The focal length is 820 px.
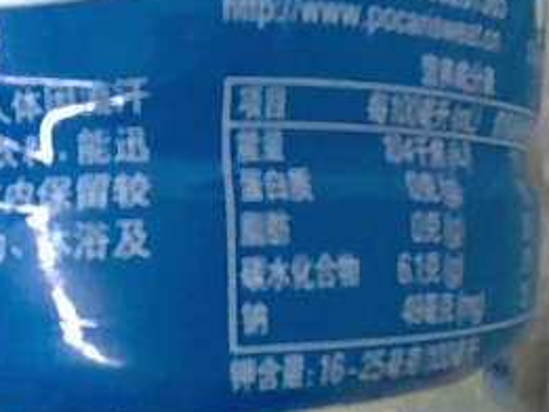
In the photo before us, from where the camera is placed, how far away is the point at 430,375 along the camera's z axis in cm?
6.8

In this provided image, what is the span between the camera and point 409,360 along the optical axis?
0.216 feet

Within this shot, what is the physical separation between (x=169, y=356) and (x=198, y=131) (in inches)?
0.63

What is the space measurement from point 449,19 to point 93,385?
0.131ft

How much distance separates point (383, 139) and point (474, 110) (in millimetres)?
11

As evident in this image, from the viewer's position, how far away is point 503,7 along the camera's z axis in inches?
2.84

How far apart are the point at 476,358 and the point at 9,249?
1.56 inches

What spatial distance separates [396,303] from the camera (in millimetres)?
65

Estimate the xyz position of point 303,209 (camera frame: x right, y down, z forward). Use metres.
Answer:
(0.002, 0.000, 0.061)

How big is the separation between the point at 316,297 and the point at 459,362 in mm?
16

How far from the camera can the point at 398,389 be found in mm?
66

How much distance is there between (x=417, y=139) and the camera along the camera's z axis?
66 millimetres

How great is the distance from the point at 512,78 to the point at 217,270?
33 millimetres

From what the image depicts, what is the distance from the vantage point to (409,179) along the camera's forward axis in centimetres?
6.6

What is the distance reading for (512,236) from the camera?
7.5 cm

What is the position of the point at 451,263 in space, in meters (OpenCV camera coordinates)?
(0.014, 0.005, 0.068)

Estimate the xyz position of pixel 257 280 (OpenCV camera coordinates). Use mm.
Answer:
(-1, 5, 60)

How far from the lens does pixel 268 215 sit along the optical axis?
0.196ft
